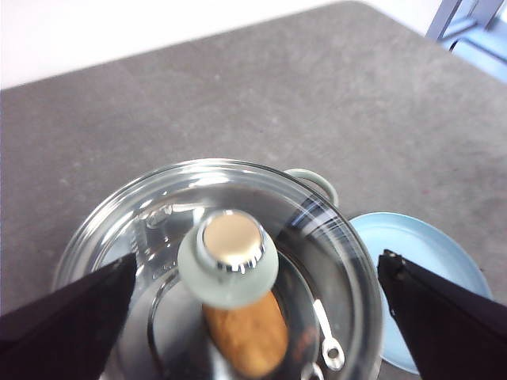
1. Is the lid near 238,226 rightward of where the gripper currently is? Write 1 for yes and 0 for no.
0
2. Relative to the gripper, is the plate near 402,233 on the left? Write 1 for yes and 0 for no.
0
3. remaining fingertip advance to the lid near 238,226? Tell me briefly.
Looks like 109 millimetres.
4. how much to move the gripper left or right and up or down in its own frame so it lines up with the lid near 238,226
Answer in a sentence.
You'd move 14 millimetres left and 38 millimetres down.
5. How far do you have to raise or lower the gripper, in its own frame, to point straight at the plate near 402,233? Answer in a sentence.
Move the gripper 157 millimetres down.
